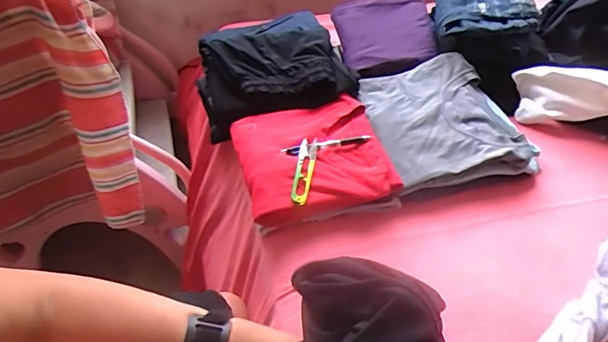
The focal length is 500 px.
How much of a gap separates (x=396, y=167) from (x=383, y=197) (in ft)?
0.18

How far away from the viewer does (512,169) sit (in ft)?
2.61

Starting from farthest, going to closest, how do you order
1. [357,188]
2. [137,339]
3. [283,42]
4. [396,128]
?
[283,42] > [396,128] > [357,188] > [137,339]

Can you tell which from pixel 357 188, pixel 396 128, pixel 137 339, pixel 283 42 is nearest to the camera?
pixel 137 339

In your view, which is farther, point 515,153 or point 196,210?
point 196,210

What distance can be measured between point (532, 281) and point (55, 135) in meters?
0.77

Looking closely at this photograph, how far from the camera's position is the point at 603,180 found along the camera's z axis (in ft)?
2.71

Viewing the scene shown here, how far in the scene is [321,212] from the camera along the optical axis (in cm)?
72.9

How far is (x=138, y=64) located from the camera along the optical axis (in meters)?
1.28

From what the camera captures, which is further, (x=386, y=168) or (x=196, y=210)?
(x=196, y=210)

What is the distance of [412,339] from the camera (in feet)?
0.96

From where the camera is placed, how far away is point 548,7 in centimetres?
110.4

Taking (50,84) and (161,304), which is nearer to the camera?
(161,304)

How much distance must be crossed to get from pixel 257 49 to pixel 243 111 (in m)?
0.15

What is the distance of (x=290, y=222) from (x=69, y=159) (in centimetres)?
43.5

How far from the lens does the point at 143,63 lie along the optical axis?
1.29m

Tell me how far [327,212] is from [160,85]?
808mm

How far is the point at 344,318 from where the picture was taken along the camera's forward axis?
313mm

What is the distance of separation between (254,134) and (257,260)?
0.660ft

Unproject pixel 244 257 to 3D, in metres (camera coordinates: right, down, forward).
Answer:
(-0.098, 0.142, 0.811)

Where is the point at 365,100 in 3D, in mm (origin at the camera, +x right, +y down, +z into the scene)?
(109, -124, 870)

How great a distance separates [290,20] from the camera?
3.508 feet

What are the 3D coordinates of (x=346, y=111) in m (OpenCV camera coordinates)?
(0.071, -0.099, 0.832)
